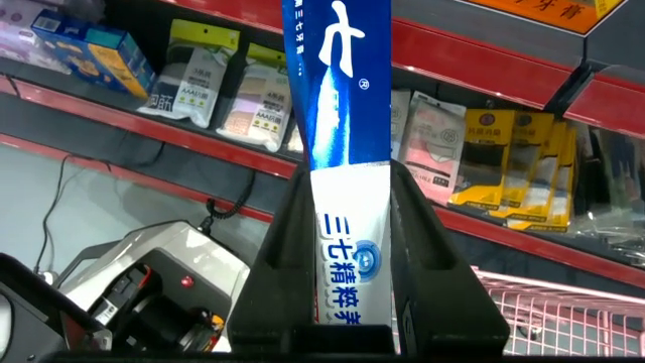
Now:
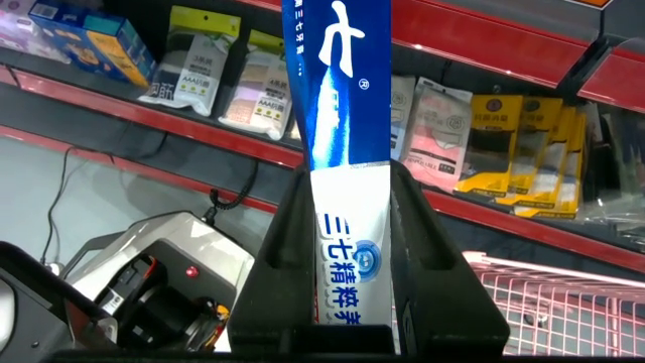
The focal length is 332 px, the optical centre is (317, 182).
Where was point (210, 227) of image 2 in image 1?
[206, 236]
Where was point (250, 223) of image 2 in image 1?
[246, 232]
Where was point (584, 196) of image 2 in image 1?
[575, 209]
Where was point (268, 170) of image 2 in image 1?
[265, 181]
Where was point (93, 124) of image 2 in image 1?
[91, 132]
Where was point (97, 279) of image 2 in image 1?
[91, 289]
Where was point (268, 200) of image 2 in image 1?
[264, 209]
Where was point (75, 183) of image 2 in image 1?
[70, 190]
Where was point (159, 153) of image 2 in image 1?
[156, 162]
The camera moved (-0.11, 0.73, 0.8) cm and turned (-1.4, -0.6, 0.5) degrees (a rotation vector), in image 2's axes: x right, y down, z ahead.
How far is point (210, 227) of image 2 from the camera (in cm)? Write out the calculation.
Same point in image 1: (206, 236)
Lens distortion: small
Corrected for the turn = (206, 236) rotated by (1.4, 0.6, -0.5) degrees = (211, 228)
Shift in x = 211 - 210 = 1 px, too small to triangulate
Depth ≈ 90.1 cm
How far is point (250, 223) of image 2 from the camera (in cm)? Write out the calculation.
Same point in image 1: (246, 232)
Lens distortion: small
Corrected for the turn = (246, 232) rotated by (1.4, 0.6, -0.5) degrees = (250, 224)
Shift in y = 224 - 223 = 1 px, too small to triangulate
Depth ≈ 112.1 cm
